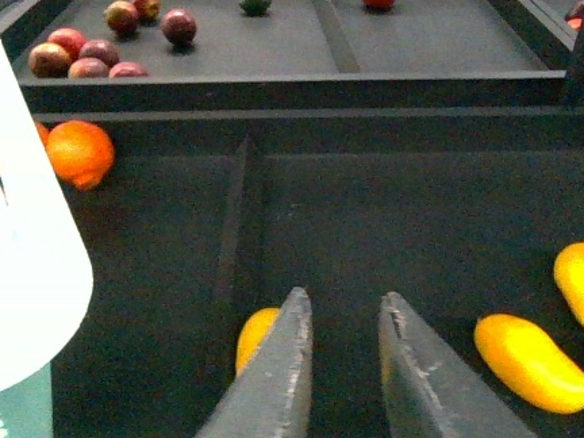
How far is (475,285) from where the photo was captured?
0.642 m

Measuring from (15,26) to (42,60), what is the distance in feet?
0.806

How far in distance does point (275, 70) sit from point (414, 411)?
42.83 inches

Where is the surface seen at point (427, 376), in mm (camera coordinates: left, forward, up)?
(-19, 76, -22)

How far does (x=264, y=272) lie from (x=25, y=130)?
0.448 meters

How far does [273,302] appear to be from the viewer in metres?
0.632

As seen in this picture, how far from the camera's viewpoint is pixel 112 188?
31.40 inches

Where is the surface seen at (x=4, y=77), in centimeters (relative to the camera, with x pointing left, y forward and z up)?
(14.4, 26.5, 7.1)

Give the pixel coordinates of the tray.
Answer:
(434, 210)

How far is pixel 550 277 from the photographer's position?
25.36 inches

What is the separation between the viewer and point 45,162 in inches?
9.14

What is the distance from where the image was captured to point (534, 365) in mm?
504

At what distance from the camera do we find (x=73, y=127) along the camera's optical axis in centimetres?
78.0

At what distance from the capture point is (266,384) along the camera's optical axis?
0.074m

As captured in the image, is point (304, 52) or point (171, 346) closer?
point (171, 346)

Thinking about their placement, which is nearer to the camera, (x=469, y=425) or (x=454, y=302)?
(x=469, y=425)

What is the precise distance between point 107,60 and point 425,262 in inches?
30.44

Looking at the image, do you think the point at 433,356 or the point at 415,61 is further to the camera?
the point at 415,61
